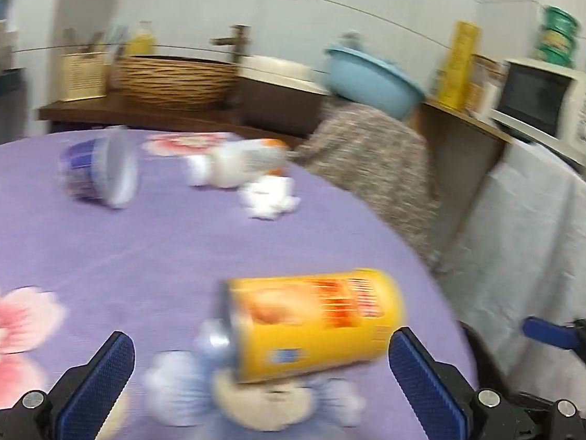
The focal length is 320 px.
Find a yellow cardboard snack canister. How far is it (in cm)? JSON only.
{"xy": [299, 323], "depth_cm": 17.1}
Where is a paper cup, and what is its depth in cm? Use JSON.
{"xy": [97, 168], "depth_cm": 28.1}
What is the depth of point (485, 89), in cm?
80.2
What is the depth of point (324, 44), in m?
1.02
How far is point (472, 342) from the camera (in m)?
0.51
